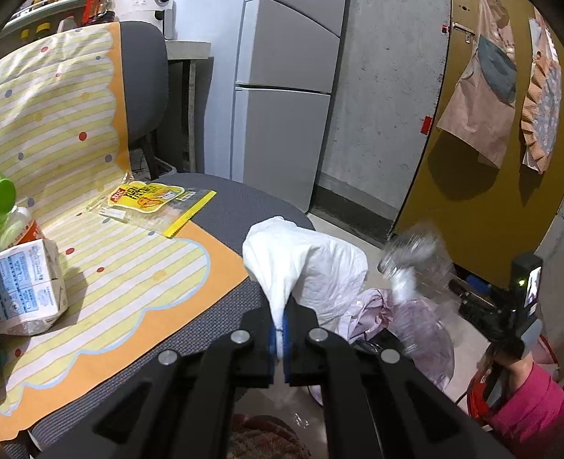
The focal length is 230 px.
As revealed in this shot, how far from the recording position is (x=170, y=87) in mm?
550

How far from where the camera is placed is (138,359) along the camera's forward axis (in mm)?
125

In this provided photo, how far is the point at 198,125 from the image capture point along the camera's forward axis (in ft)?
2.08

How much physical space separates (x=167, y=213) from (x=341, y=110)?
92.1 cm

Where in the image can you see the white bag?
[303,260]

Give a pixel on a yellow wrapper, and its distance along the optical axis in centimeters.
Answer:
[154,204], 27.4 centimeters

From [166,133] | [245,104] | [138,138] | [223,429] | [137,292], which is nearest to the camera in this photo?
[223,429]

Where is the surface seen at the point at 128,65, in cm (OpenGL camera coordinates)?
(-27.0, 29.8, -26.1)

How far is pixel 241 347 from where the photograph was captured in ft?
0.23

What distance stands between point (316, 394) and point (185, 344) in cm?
40.6

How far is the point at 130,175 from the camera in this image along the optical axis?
14.26 inches

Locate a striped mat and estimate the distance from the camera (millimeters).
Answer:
[102,267], 189 millimeters

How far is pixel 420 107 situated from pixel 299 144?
1.759 feet

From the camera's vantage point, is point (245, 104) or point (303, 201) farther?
point (303, 201)

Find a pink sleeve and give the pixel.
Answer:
(534, 409)

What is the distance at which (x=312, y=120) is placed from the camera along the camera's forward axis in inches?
31.12

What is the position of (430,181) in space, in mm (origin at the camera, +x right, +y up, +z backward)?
(596, 194, -767)

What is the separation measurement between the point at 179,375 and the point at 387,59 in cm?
108.1

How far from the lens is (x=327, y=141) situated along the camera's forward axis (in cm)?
102.7

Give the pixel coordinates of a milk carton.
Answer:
(28, 286)

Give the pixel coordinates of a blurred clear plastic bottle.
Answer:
[411,256]

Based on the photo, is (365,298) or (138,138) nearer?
(138,138)

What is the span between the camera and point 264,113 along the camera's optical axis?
56.6cm
